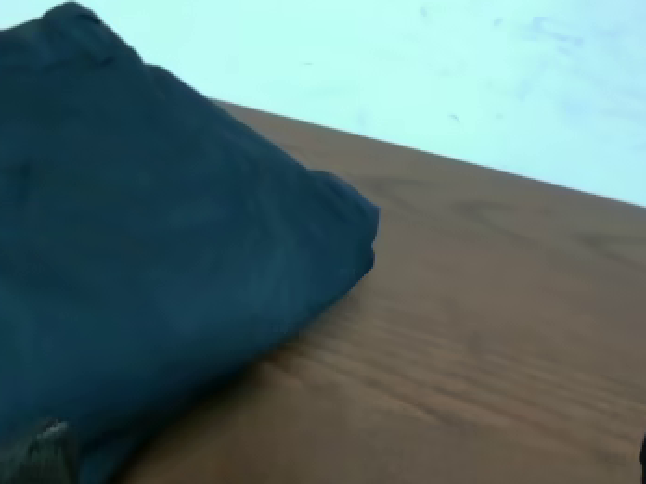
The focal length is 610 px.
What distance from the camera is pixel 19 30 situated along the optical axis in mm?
354

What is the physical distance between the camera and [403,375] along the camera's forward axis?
345 mm

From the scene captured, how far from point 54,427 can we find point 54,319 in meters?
0.14

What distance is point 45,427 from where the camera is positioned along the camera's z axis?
0.09 metres

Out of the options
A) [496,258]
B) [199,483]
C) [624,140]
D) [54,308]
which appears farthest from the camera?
[624,140]

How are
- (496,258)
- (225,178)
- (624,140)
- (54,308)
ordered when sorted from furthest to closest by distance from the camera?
(624,140) → (496,258) → (225,178) → (54,308)

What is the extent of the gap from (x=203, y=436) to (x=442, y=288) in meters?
0.20

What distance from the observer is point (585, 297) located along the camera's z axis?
17.42 inches

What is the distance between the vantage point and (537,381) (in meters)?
0.36

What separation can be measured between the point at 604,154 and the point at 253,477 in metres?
0.47

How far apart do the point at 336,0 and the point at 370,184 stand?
0.18 m

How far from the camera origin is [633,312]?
43.7cm

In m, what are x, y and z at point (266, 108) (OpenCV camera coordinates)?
(-0.057, -0.137, 0.621)

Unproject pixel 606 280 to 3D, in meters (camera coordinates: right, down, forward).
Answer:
(0.226, 0.031, 0.465)

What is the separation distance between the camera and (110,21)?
60.7 centimetres

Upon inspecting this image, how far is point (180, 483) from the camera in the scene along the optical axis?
268 mm

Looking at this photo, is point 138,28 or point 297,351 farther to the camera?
point 138,28

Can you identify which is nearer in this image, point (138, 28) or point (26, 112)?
point (26, 112)

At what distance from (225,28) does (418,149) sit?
22.3 centimetres

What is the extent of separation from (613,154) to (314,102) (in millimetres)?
300

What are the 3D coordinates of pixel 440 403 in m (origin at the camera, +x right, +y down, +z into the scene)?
(0.066, 0.089, 0.331)

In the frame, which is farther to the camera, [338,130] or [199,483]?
[338,130]

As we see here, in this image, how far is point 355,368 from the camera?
1.126ft
